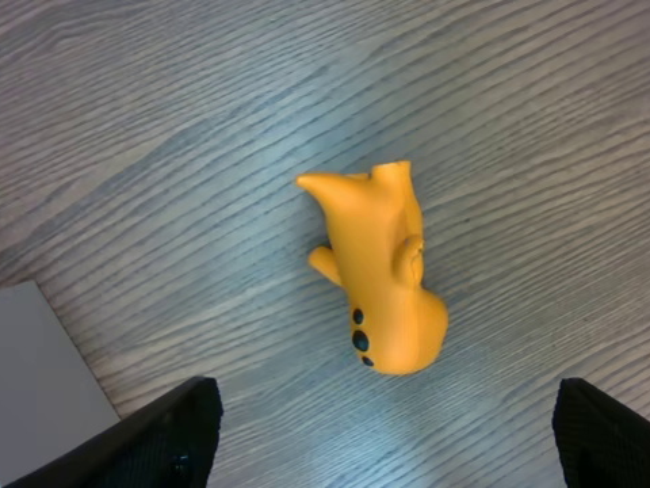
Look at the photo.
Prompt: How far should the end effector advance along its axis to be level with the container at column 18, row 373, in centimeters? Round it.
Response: 13 cm

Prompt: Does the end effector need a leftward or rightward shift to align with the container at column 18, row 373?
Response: left

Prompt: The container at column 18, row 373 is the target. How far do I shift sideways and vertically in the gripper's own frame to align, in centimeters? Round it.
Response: 22 cm to the left / 11 cm down

